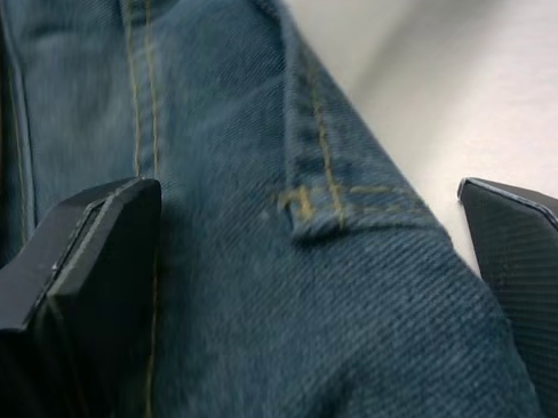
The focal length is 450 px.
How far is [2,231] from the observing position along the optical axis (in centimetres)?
10.0

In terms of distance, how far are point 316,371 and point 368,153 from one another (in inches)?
1.91

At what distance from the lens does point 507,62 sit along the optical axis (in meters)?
0.118

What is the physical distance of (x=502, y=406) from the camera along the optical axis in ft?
0.216

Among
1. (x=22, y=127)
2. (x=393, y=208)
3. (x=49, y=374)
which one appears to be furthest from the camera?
(x=22, y=127)

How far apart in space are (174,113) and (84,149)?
25mm

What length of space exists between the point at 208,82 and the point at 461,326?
80mm

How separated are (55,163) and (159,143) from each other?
0.026 m

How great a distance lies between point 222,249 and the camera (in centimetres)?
9.1

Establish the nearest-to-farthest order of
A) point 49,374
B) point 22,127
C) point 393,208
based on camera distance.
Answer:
point 49,374
point 393,208
point 22,127

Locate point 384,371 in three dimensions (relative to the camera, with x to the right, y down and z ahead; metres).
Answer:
(0.016, 0.024, 0.068)

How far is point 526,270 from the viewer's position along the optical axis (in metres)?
0.077

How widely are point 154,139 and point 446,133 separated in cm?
7.2

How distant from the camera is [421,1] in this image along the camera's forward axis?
0.136 meters

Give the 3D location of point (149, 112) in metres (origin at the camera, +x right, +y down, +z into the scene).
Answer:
(-0.033, -0.025, 0.116)

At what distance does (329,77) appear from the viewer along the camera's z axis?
0.116m

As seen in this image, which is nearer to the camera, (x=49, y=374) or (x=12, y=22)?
(x=49, y=374)

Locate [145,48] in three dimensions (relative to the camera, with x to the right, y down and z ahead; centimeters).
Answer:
(-3.8, -4.5, 12.6)

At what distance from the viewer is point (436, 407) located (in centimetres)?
6.6

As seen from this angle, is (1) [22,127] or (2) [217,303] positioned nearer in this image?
(2) [217,303]

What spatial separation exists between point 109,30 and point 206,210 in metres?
0.071

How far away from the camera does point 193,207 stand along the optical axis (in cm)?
9.8

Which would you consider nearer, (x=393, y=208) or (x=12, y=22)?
(x=393, y=208)
